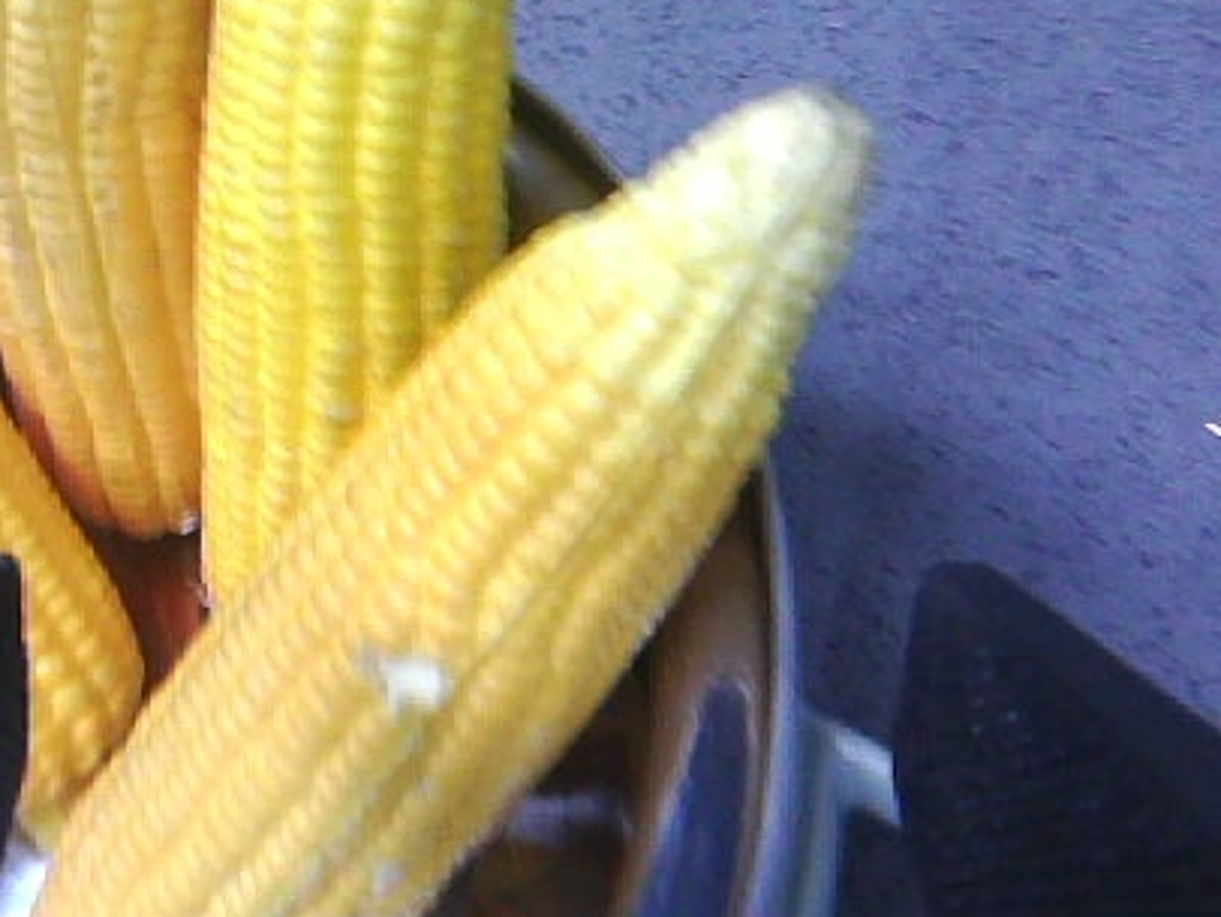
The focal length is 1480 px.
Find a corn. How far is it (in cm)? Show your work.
Location: (461, 590)
Edge pixels: (333, 467), (611, 683)
Size in the image = sqrt((611 - 333)**2 + (683 - 467)**2) = 352 px
Physical size ~ 4.8 cm
Depth = focal length * physical size / size in the image = 1480 * 4.8 / 352 = 20.2 cm
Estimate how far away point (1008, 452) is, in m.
0.348
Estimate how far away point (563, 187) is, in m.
0.234
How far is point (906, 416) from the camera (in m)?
0.356
